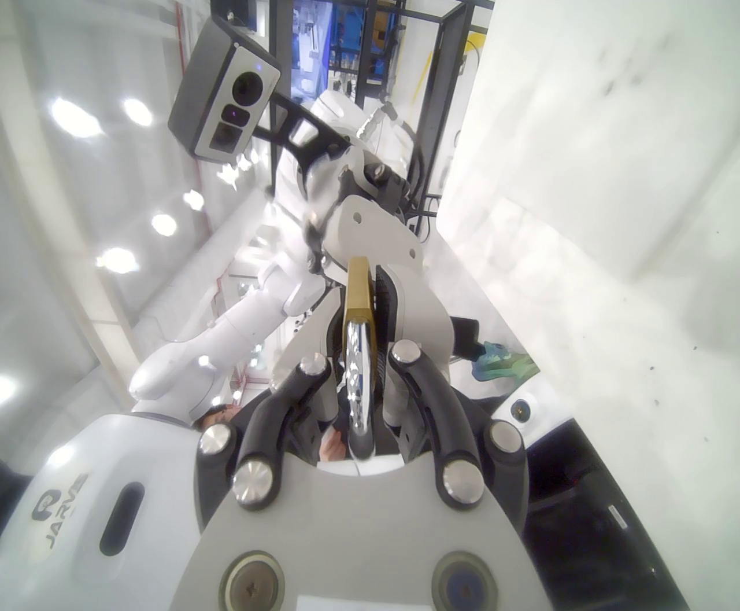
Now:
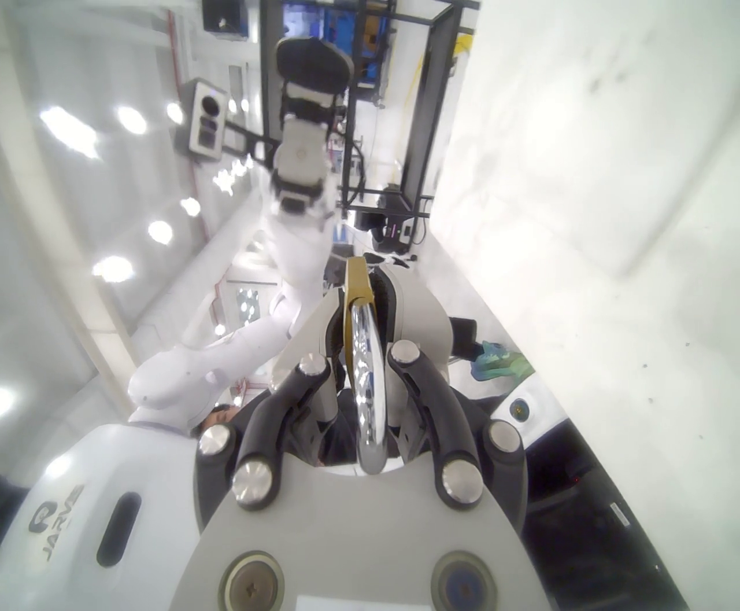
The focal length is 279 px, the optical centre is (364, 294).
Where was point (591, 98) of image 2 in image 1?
[604, 102]
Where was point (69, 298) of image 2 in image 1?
[72, 288]
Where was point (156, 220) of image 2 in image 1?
[160, 212]
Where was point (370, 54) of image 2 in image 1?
[378, 50]
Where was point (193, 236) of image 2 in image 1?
[196, 230]
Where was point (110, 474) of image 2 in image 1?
[114, 463]
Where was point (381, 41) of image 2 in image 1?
[390, 38]
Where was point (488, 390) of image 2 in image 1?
[489, 390]
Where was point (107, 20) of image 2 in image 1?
[115, 11]
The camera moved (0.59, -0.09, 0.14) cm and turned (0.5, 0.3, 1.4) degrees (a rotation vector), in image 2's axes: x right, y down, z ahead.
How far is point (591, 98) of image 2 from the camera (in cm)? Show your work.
In image 1: (604, 102)
Lens distortion: too large to triangulate
Estimated depth ≈ 20.5 cm
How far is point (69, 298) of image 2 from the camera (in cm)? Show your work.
In image 1: (72, 288)
Lens distortion: too large to triangulate
Estimated depth ≈ 328.9 cm
